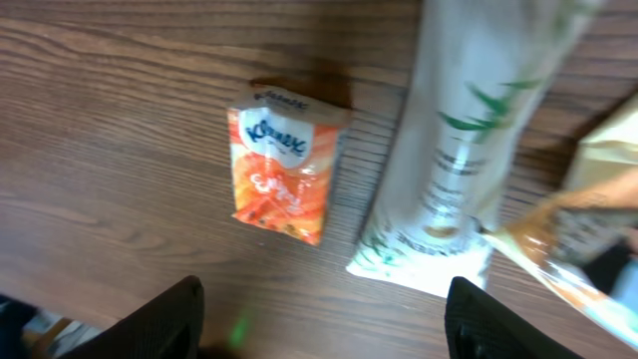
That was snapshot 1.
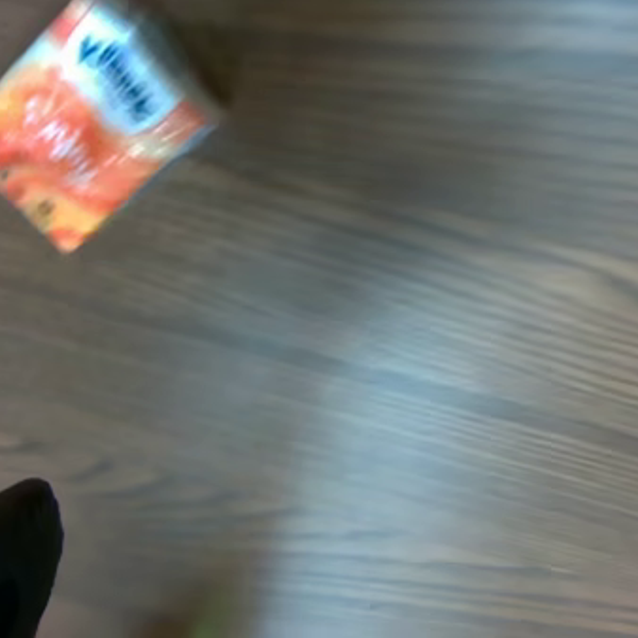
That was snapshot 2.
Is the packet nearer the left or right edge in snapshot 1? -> right
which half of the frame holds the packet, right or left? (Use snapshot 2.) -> left
